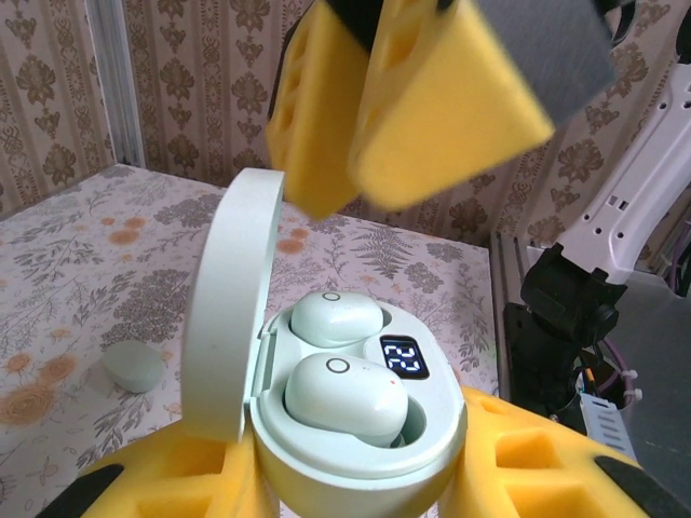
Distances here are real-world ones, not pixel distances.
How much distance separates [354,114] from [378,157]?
0.049 m

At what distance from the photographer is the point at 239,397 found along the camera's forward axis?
0.062 m

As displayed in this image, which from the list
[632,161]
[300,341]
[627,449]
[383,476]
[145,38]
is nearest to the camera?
[383,476]

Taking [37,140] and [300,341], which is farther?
[37,140]

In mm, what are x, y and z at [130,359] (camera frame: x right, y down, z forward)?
(-211, 96, 402)

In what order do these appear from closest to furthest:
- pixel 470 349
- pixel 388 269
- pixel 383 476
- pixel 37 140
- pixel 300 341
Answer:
pixel 383 476 < pixel 300 341 < pixel 470 349 < pixel 388 269 < pixel 37 140

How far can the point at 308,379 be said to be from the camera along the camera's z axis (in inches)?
2.73

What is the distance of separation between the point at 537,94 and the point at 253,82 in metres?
0.727

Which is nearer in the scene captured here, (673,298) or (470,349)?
(470,349)

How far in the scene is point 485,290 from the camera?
61.1 centimetres

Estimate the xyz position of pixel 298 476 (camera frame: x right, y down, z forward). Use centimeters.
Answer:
(-0.7, 3.2, 6.2)

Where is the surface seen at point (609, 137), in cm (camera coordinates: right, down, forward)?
(39.6, -18.6, 63.4)

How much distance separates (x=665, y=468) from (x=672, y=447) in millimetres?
34

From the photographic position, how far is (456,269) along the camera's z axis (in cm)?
64.8

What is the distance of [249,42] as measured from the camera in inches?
27.17

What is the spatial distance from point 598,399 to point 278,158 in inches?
19.55

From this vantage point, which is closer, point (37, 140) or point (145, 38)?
point (37, 140)

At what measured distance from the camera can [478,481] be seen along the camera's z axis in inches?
2.27

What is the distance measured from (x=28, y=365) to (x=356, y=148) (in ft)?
1.535

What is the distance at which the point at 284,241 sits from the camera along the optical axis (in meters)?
0.649

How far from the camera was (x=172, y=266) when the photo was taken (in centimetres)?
56.3

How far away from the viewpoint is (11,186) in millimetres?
639
